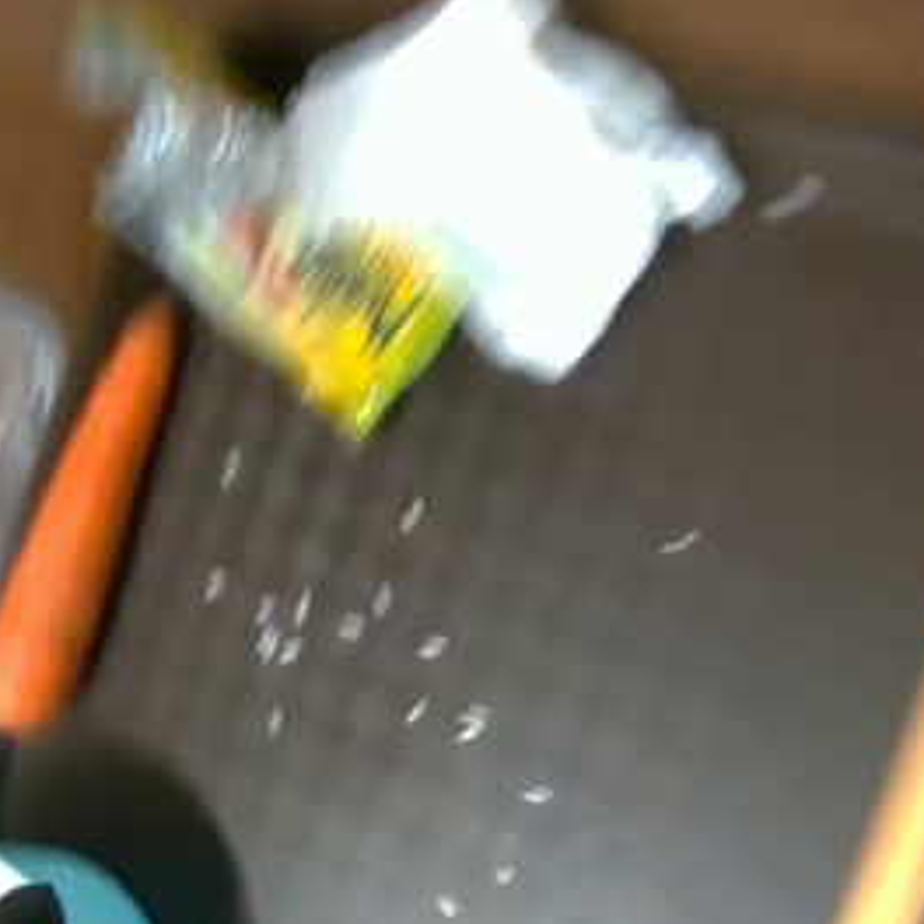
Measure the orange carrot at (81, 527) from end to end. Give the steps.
Actual span ≈ 14.3 cm
Endpoints: (4, 733), (167, 300)
Apparent span = sqrt((167 - 4)^2 + (733 - 300)^2) = 463 px
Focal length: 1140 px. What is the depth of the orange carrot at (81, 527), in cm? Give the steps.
Depth = focal length * actual span / apparent span = 1140 * 14.3 / 463 = 35.2 cm
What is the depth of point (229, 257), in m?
0.336
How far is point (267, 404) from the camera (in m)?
0.348
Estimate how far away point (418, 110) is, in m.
0.303
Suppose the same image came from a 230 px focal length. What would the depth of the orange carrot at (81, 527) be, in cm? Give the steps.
Depth = focal length * actual span / apparent span = 230 * 14.3 / 463 = 7.1 cm
